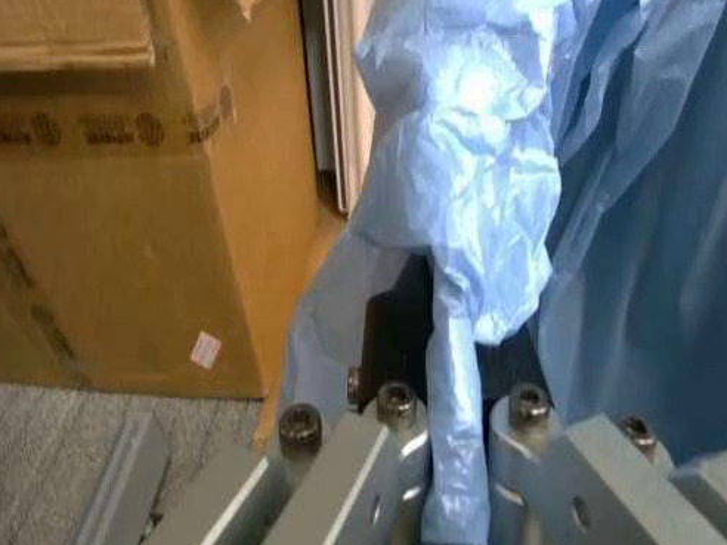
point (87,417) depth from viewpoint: 27.3 inches
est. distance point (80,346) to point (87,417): 3.4 inches
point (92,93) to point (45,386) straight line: 16.0 inches
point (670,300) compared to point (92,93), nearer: Point (670,300)
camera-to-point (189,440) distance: 25.5 inches
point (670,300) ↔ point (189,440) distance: 23.4 inches
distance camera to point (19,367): 27.7 inches
